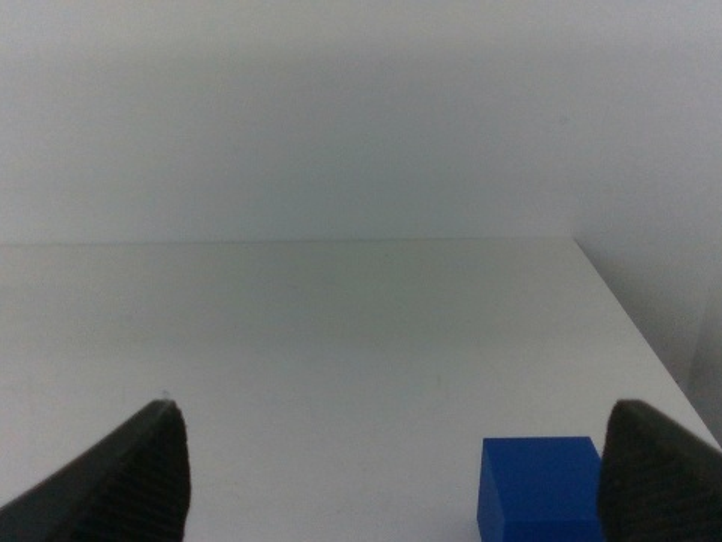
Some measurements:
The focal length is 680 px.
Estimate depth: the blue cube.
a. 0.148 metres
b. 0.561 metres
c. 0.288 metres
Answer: c
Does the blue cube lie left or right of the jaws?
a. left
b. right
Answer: b
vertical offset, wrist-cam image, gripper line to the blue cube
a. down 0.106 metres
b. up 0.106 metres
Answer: a
